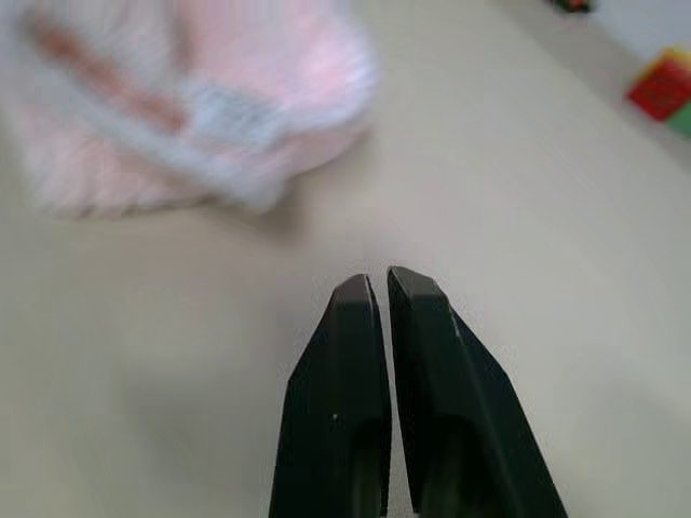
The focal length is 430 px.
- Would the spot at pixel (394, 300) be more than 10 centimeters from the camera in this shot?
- No
